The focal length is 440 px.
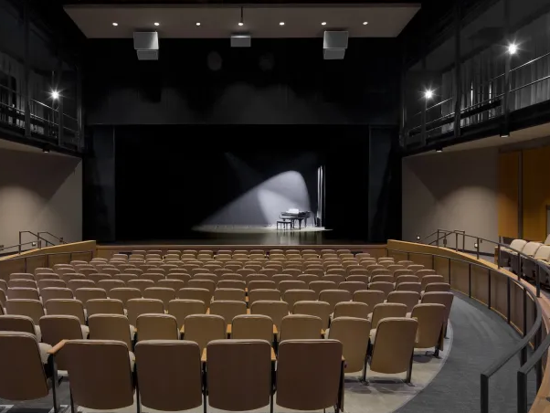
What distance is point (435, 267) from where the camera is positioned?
11511 mm

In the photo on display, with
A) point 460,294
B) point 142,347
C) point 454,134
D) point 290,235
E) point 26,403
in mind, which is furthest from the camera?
point 290,235

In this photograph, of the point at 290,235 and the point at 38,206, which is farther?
the point at 290,235

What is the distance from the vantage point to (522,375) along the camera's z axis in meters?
2.06

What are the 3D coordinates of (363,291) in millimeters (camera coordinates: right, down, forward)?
(1152, 1104, 5884)

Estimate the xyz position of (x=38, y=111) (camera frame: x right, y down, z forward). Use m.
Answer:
(-7.82, -3.16, 14.13)

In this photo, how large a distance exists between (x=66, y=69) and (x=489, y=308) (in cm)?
1420

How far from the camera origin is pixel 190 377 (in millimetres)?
3372

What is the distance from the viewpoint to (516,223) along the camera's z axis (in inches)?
526

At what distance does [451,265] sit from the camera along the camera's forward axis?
10.4 m

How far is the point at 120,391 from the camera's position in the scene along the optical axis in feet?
11.2

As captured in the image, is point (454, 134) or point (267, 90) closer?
point (454, 134)

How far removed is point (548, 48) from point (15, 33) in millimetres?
15216

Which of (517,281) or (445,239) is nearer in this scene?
(517,281)

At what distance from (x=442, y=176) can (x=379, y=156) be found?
89.6 inches

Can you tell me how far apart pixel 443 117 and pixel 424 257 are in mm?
4228

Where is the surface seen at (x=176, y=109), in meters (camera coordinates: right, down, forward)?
(-3.48, -3.45, 15.32)

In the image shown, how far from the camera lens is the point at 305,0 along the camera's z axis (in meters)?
12.9

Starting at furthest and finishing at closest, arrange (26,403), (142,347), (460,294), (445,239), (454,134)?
(445,239), (454,134), (460,294), (26,403), (142,347)

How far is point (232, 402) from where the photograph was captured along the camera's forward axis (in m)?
3.46

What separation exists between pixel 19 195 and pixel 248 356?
1398 centimetres

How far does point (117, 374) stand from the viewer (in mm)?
3354

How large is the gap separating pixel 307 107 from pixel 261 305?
11.5m
